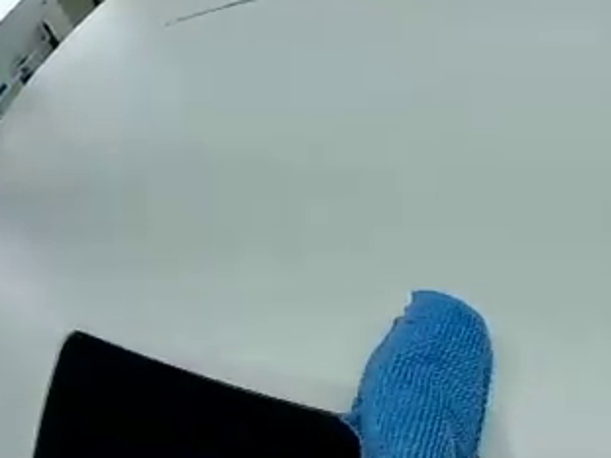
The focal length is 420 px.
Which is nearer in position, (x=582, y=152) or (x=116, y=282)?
(x=582, y=152)

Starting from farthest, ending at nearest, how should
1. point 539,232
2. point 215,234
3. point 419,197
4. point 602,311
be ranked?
point 215,234, point 419,197, point 539,232, point 602,311

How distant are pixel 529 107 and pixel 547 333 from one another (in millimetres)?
120

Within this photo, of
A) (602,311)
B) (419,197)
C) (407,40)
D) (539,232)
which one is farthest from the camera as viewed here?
(407,40)

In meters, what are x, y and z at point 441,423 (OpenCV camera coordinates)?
(0.032, 0.047, 0.087)

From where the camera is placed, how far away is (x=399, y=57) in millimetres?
233

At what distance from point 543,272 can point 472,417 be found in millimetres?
71

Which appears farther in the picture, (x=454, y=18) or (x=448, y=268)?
(x=454, y=18)

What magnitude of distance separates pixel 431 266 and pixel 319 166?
0.255ft

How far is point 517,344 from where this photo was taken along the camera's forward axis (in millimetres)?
125

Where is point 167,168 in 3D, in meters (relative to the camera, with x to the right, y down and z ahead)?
(-0.086, -0.039, 0.245)

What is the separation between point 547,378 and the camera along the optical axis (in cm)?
11.5

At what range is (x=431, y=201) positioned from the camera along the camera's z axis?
0.169 metres

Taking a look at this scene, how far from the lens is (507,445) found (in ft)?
0.352

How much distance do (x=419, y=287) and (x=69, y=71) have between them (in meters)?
0.565

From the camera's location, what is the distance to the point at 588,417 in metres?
0.102

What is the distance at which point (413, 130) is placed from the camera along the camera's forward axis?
194 millimetres

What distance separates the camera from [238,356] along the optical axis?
6.25 inches

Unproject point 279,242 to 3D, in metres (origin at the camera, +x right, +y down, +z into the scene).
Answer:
(-0.011, 0.006, 0.183)

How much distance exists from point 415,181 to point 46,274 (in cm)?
24.3

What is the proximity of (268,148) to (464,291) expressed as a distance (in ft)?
0.426

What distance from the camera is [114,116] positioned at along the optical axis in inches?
12.61

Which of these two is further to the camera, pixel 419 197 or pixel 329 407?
pixel 419 197
